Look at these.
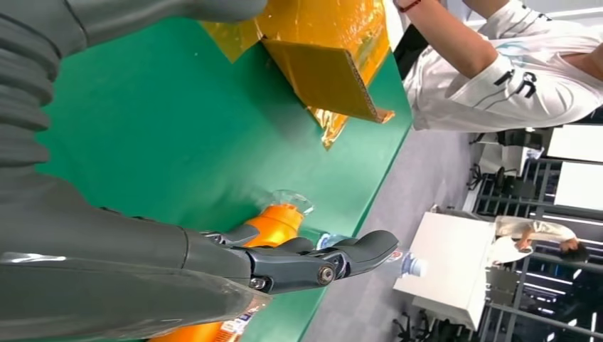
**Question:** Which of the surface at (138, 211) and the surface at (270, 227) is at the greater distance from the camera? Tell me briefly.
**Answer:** the surface at (270, 227)

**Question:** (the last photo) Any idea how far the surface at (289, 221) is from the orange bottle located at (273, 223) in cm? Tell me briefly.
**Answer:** About 2.5 centimeters.

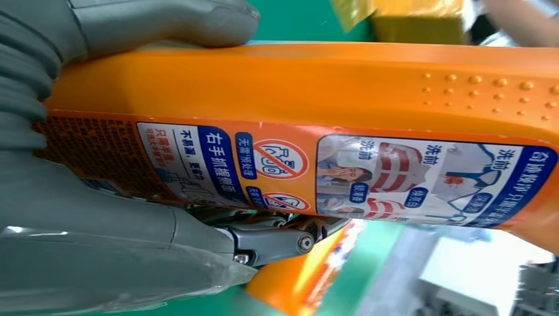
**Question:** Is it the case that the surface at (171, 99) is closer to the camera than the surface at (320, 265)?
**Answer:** yep

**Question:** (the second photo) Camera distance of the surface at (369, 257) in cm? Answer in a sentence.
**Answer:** The depth is 59.3 centimeters.

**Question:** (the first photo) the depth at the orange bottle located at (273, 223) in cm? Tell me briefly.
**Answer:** Around 42.3 centimeters.

